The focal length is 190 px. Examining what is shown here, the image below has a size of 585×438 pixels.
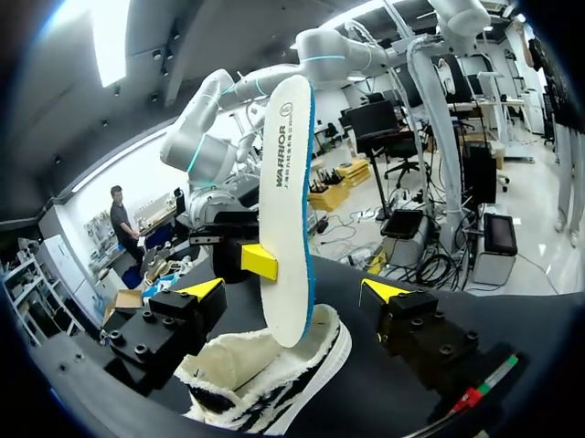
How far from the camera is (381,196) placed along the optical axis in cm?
158.2

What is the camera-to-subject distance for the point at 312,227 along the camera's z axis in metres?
1.967

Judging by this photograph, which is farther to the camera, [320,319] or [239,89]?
[239,89]

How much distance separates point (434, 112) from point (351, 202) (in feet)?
5.789

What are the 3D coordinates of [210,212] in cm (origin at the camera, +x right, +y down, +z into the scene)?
(-12.5, -0.3, 27.1)

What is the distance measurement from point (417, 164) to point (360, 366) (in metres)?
2.551

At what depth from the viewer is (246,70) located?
3.999 m

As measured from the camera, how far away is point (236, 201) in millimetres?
331

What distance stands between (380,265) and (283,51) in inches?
200.43

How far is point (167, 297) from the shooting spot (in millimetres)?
66

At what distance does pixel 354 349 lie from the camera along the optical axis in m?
0.177

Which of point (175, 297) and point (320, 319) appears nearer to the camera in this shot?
point (175, 297)

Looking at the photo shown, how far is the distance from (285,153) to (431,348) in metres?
0.145

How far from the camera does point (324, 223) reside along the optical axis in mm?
2017

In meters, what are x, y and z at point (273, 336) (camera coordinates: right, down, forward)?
(-0.022, 0.131, 0.177)

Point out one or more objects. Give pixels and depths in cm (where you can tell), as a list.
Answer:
- insole (284,183): 14.5 cm
- shoe (275,380)

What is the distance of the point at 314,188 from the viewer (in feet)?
7.804

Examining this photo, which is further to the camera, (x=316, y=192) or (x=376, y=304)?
(x=316, y=192)
